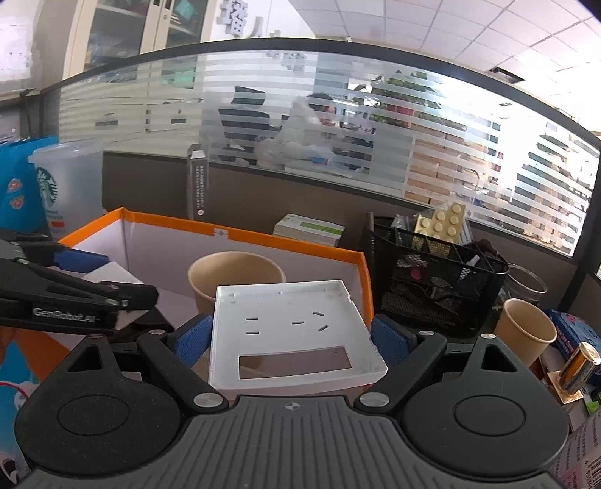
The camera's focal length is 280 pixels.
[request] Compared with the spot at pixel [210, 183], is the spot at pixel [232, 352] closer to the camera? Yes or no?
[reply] yes
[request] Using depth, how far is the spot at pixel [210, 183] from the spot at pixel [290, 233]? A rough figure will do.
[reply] 178 mm
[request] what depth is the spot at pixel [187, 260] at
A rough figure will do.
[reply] 293 mm
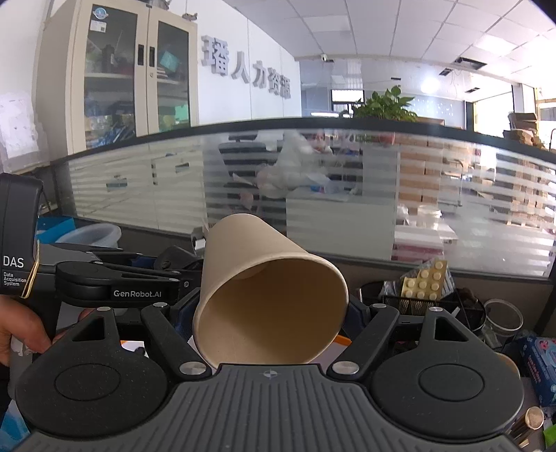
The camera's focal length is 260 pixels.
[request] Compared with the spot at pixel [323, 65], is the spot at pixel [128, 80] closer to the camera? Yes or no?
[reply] yes
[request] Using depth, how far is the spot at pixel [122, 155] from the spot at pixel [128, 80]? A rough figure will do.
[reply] 628 mm
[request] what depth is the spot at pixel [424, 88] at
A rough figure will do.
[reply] 3589 mm
